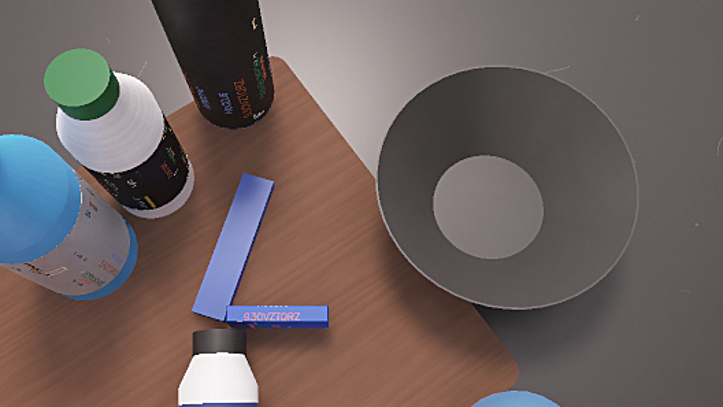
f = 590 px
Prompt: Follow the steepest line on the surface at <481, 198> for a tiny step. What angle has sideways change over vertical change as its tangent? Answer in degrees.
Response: 90°

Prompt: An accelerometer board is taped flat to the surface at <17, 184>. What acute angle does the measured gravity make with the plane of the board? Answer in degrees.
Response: 31°

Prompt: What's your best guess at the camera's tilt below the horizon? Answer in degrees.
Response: 69°

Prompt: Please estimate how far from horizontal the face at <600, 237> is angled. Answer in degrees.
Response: 47°

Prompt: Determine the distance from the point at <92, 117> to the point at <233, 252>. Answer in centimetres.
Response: 11.9 cm

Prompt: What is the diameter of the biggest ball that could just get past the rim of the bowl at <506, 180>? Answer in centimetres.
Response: 14.7 cm

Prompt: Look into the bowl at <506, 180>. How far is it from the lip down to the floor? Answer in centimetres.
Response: 4.2 cm

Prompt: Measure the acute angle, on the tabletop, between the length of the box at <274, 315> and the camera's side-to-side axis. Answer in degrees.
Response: 1°

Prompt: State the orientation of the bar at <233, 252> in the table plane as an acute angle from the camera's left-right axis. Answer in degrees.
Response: 74°

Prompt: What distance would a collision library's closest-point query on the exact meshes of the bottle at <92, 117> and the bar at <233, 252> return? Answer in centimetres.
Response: 3.0 cm

